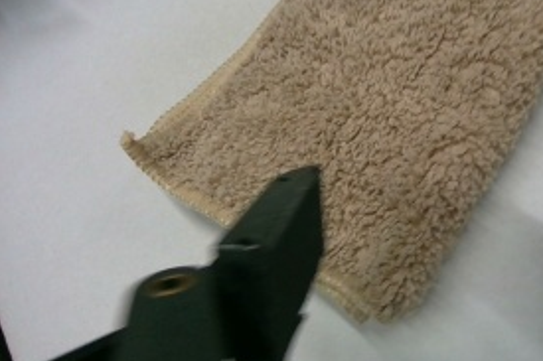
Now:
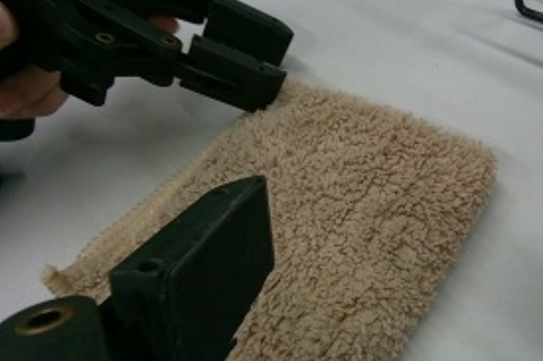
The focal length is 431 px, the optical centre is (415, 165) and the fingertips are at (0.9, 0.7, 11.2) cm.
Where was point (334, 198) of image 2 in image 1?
[404, 57]
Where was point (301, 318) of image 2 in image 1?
[386, 162]
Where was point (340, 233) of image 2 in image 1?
[415, 87]
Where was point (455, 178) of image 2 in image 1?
[530, 24]
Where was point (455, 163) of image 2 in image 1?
[529, 11]
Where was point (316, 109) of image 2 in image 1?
out of view
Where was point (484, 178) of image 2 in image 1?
out of view
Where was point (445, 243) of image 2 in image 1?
[527, 83]
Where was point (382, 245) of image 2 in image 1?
[462, 88]
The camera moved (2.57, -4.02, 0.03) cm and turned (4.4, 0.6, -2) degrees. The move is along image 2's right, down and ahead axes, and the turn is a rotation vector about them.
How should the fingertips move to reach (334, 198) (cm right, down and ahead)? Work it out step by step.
In image 1: (404, 57)
Lens distortion: small
Without the rotation = (404, 57) rotated by (-4.4, -0.6, 2) degrees = (403, 91)
Disparity in y = 91 - 198 = -107 px
Pixels from centre = 91 - 165 = -74 px
Depth = (focal length * move down - pixels from centre * move ahead) / disparity = (431 * (-4.02) - (-74) * 0.03) / (-107) = (-1732.62 - (-2.22)) / (-107) = -1730.4 / (-107) = 16.2 cm
Right of the camera = (x - centre x) * depth / focal length = (334 - 415) * 16.2 / 431 = -3.0 cm
Down from the camera = (y - centre y) * depth / focal length = (198 - 165) * 16.2 / 431 = 1.2 cm
Offset = (right, down, depth) - fingertips = (-3.0, 1.2, 16.2) - (0.9, 0.7, 11.2) = (-3.9, 0.5, 5.0) cm
Between the fingers? no
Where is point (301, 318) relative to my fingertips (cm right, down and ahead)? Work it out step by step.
In image 1: (386, 162)
Lens distortion: small
Without the rotation = (386, 162) rotated by (-4.4, -0.6, 2) degrees = (381, 194)
Disparity in y = 194 - 318 = -124 px
Pixels from centre = 194 - 165 = 29 px
Depth = (focal length * move down - pixels from centre * move ahead) / disparity = (431 * (-4.02) - 29 * 0.03) / (-124) = (-1732.62 - 0.87) / (-124) = -1733.49 / (-124) = 14.0 cm
Right of the camera = (x - centre x) * depth / focal length = (301 - 415) * 14.0 / 431 = -3.7 cm
Down from the camera = (y - centre y) * depth / focal length = (318 - 165) * 14.0 / 431 = 5.0 cm
Offset = (right, down, depth) - fingertips = (-3.7, 5.0, 14.0) - (0.9, 0.7, 11.2) = (-4.6, 4.3, 2.8) cm
Between the fingers? no
